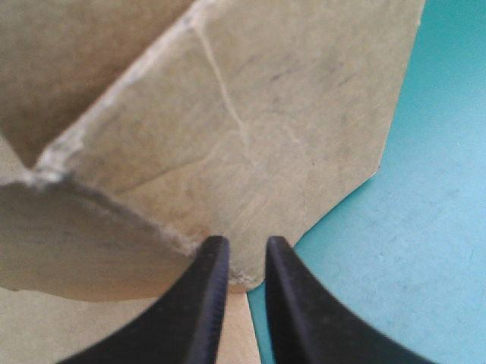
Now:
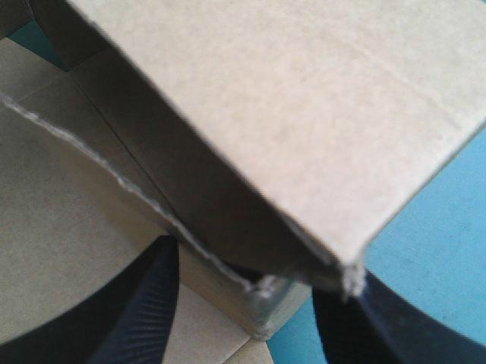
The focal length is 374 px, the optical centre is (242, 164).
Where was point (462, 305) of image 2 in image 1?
[429, 277]
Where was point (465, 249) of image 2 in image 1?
[445, 216]
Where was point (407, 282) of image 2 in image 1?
[368, 245]
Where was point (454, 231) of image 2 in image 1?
[435, 195]
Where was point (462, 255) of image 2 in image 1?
[440, 222]
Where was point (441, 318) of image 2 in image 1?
[401, 287]
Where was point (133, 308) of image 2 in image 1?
on the gripper
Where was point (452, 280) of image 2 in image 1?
[423, 248]
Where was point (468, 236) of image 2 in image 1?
[450, 202]
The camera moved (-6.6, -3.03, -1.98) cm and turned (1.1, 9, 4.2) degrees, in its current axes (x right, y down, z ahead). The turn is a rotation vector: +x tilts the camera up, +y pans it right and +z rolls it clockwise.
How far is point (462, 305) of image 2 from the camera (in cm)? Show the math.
Same point in image 1: (429, 277)
Lens distortion: small
Corrected for the turn = (429, 277) rotated by (-1.1, -9, -4.2) degrees = (369, 266)
Shift in x = 369 - 462 = -93 px
Pixels from centre = 369 - 242 = 127 px
Depth = (focal length · move right - pixels from centre · move ahead) / shift = (374 · (-6.6) - 127 · (-1.98)) / (-93) = (-2468.4 - (-251.46)) / (-93) = -2216.94 / (-93) = 23.8 cm
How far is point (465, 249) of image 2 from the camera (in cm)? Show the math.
Same point in image 1: (445, 216)
Lens distortion: small
Corrected for the turn = (445, 216) rotated by (-1.1, -9, -4.2) degrees = (378, 208)
Shift in x = 378 - 465 = -87 px
Pixels from centre = 378 - 242 = 136 px
Depth = (focal length · move right - pixels from centre · move ahead) / shift = (374 · (-6.6) - 136 · (-1.98)) / (-87) = (-2468.4 - (-269.28)) / (-87) = -2199.12 / (-87) = 25.3 cm
